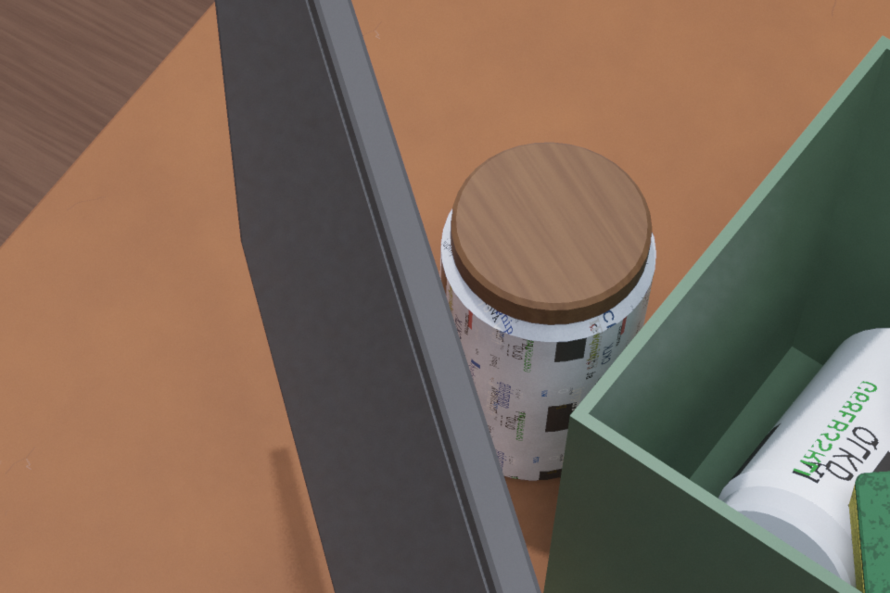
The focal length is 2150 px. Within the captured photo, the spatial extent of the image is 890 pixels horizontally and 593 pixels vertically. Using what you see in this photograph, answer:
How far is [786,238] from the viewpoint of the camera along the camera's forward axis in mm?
824

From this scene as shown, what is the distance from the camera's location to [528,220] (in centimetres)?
83.4

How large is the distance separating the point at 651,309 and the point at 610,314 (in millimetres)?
155

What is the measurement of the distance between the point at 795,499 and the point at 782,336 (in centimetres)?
15.4

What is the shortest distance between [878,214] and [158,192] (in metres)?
0.344

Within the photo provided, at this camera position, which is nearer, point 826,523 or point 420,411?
point 420,411

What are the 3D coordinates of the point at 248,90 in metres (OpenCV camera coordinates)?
(-0.061, -0.064, 0.666)

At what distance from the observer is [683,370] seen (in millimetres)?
796

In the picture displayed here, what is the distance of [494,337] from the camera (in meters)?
0.837

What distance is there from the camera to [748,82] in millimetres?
1053

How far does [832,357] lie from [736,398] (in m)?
0.059

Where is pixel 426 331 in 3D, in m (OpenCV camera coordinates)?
(-0.004, 0.007, 0.426)

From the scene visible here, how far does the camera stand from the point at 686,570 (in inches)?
28.79

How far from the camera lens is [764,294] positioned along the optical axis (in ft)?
2.781

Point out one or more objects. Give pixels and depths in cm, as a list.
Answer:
- jar (544, 289): 81.8 cm

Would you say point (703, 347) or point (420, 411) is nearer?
point (420, 411)

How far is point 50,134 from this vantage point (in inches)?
83.24

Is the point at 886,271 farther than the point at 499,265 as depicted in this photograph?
Yes
